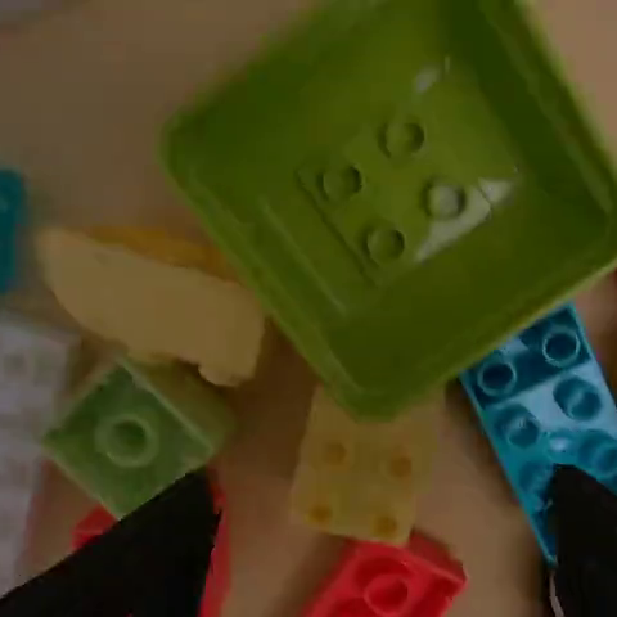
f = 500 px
Suppose a hand passes sideways just in front of the lens, blocking the pale yellow studded block at x=369, y=468 earlier than the blue studded brick at x=557, y=411. From which side, right or left, did it enter?
left
Measuring each object's horizontal distance from the right edge of the image, which is closer, the blue studded brick at x=557, y=411 or the pale yellow studded block at x=369, y=468?
the blue studded brick
